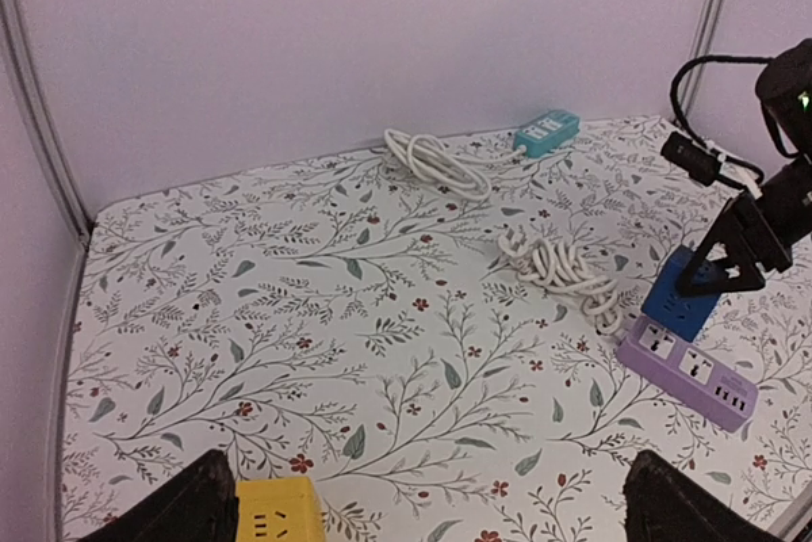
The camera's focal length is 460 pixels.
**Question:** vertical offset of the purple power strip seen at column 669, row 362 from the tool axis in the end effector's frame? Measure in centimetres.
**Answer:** Down: 18.4 centimetres

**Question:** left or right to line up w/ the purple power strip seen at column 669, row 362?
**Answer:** Right

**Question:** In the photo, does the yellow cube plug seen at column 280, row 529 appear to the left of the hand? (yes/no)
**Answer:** Yes

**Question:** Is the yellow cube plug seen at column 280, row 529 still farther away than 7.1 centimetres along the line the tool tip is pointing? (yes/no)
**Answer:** Yes

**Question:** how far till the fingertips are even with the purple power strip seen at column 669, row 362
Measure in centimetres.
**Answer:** 25.6 centimetres

